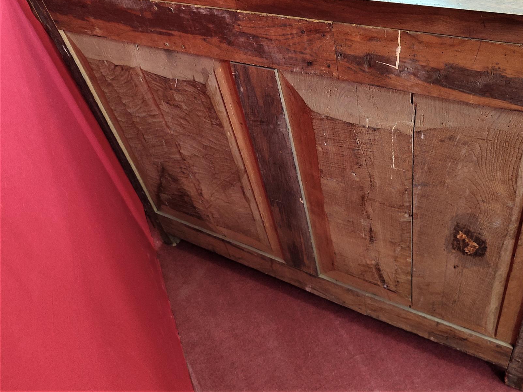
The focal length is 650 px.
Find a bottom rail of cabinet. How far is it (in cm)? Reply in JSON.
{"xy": [350, 296], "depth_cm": 179.3}
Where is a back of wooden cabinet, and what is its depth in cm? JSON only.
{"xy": [343, 176], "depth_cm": 144.8}
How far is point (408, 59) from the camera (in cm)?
116.5
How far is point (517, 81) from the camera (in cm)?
110.3
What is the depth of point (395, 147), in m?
1.320
